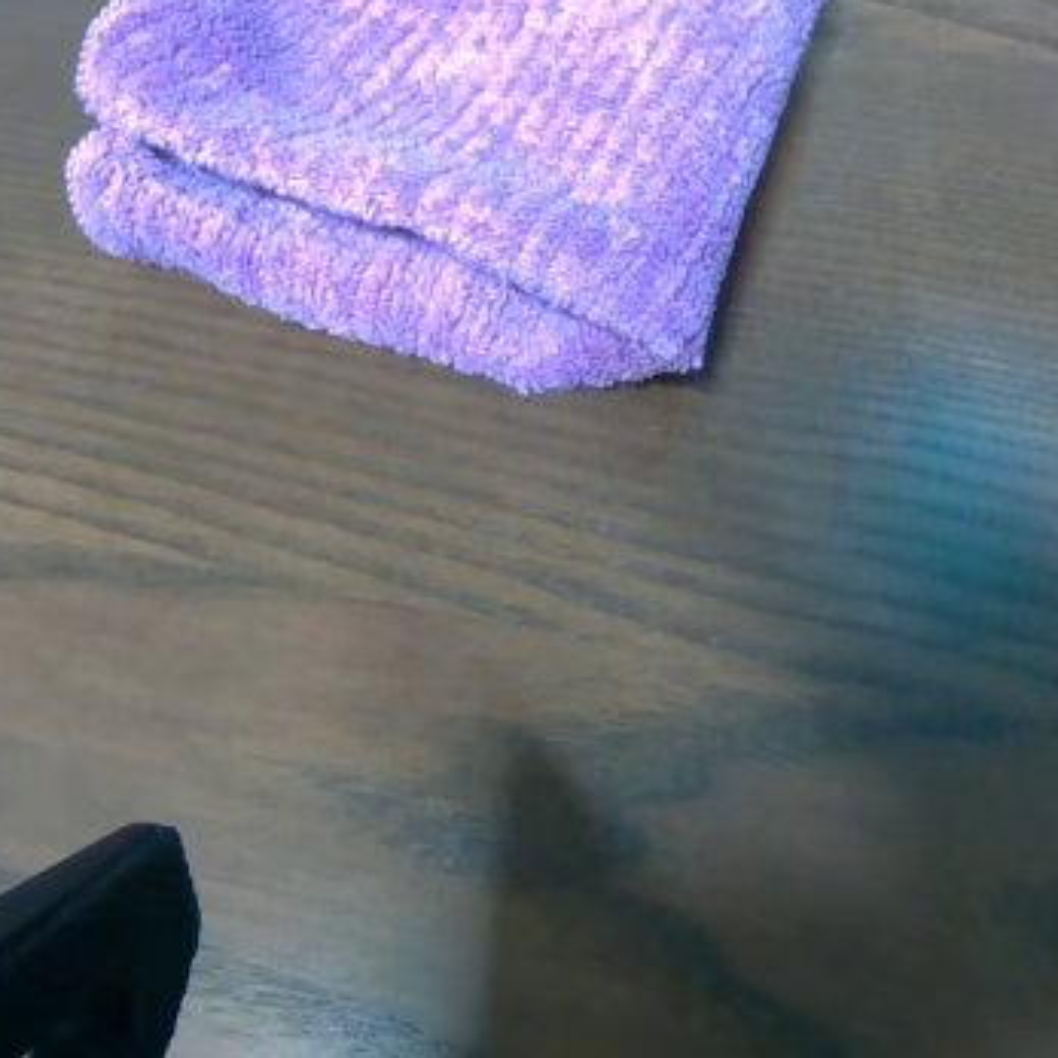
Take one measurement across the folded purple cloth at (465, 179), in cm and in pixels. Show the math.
True span ~ 15.3 cm
Edges: (68, 179), (757, 179)
Span in pixels = 757 - 68 = 689 px
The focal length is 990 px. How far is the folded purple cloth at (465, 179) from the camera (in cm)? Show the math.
Distance = focal length * true span / span in pixels = 990 * 15.3 / 689 = 22.0 cm
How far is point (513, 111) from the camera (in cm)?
22.1
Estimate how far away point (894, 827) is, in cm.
17.2
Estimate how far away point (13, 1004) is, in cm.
7.4
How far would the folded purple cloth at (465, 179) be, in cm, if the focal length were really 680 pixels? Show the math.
Distance = focal length * true span / span in pixels = 680 * 15.3 / 689 = 15.1 cm
